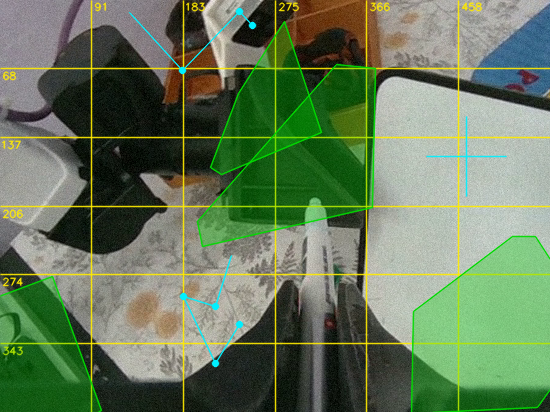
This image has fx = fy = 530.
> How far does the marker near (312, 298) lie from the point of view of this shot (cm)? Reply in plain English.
It's about 13.9 centimeters away.
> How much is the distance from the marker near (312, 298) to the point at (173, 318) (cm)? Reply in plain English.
Just about 41.1 centimeters.
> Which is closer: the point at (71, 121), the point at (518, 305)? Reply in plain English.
The point at (518, 305), I think.
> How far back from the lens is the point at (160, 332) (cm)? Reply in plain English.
That's 52.4 centimeters.
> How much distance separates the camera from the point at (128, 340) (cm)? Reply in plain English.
It's roughly 53.6 centimeters from the lens.
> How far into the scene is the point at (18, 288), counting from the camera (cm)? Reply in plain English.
It's roughly 66.7 centimeters from the lens.
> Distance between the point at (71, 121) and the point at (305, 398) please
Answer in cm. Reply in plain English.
Around 30.7 centimeters.
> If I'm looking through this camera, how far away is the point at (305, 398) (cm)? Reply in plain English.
It's roughly 9.8 centimeters from the lens.
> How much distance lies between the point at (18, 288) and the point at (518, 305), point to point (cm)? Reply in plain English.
About 58.6 centimeters, straight-line.
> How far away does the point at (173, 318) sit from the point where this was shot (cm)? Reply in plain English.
52.6 centimeters from the camera.
